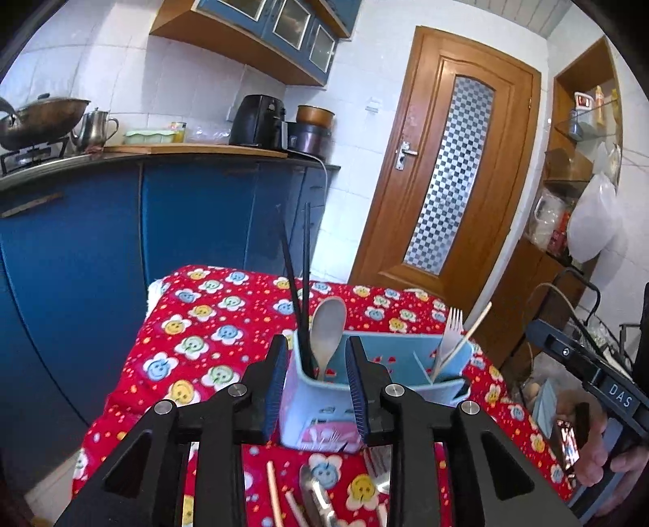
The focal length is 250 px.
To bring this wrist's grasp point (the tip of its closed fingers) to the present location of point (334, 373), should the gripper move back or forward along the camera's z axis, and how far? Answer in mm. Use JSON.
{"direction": "forward", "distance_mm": 102}

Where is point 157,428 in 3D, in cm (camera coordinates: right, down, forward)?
(-4.7, 4.4, 5.2)

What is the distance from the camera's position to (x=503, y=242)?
122.0cm

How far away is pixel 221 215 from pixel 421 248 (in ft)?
3.89

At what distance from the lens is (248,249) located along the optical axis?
1.01m

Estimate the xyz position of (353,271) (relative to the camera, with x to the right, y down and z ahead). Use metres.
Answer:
(0.232, -0.043, 1.685)

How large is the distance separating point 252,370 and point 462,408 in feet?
0.25

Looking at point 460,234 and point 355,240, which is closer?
point 460,234

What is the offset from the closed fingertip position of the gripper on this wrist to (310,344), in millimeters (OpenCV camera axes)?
(-7, 20, 68)

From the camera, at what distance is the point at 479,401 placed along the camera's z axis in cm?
30.6

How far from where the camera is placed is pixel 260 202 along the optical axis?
0.95 meters

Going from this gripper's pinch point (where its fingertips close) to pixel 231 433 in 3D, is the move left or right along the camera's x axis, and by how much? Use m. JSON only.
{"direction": "left", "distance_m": 0.024}

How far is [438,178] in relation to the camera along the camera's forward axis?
1271mm

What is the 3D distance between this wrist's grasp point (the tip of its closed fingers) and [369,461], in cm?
16.8

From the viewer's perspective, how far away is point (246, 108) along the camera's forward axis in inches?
38.33

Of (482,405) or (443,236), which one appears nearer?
(482,405)

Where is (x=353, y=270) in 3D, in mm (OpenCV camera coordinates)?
(232, -46, 1685)

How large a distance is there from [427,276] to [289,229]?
2.967ft

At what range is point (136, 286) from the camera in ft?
1.81

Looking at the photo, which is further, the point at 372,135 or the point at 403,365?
the point at 372,135

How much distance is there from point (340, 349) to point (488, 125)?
158.2 centimetres

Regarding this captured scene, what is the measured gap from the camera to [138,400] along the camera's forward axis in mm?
191

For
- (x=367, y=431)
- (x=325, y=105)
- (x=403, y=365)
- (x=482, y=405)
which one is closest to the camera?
(x=367, y=431)

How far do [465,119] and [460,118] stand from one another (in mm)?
28

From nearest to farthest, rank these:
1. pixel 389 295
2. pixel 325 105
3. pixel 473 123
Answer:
1. pixel 389 295
2. pixel 473 123
3. pixel 325 105

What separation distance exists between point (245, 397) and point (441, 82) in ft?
5.58

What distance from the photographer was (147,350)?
0.24m
